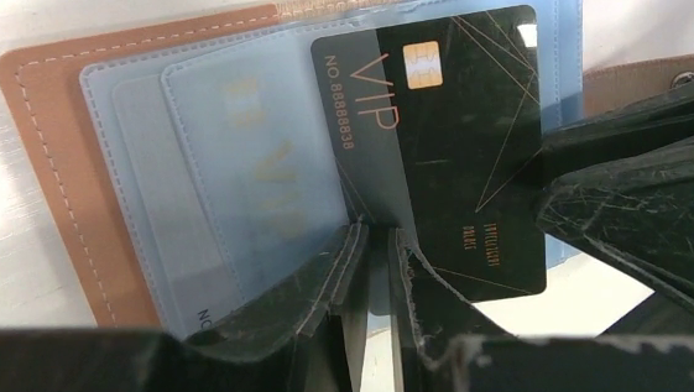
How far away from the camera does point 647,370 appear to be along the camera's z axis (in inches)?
1.20

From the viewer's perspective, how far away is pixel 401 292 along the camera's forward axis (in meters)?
0.094

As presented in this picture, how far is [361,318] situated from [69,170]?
79 millimetres

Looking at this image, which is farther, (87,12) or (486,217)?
(486,217)

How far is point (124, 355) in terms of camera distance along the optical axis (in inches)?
1.39

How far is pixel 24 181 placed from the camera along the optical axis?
0.381 feet

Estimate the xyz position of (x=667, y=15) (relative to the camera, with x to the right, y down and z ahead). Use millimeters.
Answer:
(125, -70, 196)

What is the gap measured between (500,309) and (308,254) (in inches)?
3.55

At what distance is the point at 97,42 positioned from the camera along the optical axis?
4.49 inches

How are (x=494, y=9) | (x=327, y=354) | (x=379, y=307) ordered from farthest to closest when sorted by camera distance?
1. (x=379, y=307)
2. (x=494, y=9)
3. (x=327, y=354)

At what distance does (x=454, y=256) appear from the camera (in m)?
0.160

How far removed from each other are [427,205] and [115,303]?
83 millimetres

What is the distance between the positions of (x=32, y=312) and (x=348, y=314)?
0.069m

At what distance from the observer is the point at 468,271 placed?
0.530ft

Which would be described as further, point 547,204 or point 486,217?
point 486,217

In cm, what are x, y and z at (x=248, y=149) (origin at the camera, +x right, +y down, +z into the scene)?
(-2.4, -1.1, 13.2)

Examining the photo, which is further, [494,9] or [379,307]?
[379,307]

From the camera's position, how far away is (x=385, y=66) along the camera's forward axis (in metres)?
0.138

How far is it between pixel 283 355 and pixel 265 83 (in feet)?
0.263

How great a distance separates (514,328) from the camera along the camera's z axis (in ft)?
0.680

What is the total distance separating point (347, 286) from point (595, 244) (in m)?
0.059

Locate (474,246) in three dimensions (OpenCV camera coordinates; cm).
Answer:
(3.8, 1.5, 15.8)

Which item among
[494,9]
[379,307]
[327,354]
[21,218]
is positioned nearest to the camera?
[327,354]
